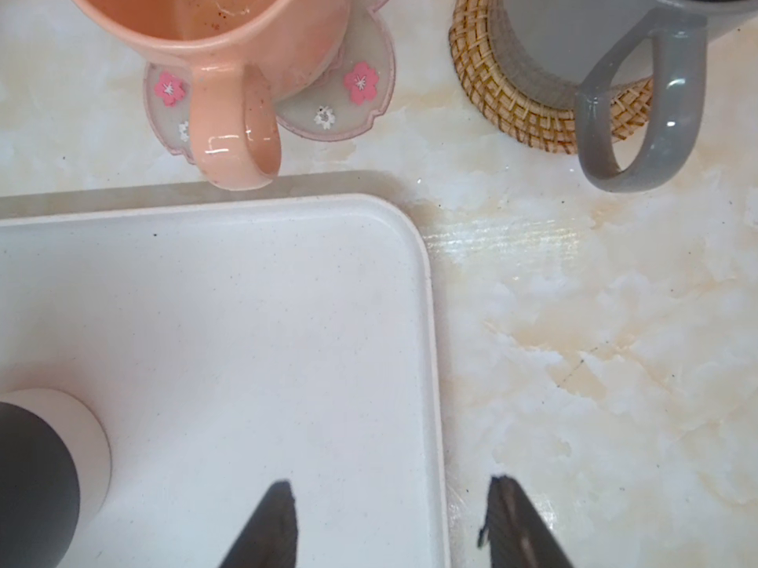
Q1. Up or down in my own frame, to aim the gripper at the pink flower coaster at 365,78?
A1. Move the gripper up.

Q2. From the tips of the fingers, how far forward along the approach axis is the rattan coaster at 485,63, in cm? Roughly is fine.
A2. 19 cm from the fingertips.

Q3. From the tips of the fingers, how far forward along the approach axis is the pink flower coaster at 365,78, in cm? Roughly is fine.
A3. 19 cm from the fingertips.

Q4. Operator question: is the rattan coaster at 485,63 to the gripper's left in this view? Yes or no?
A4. no

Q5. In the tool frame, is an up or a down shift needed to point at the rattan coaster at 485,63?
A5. It's up.

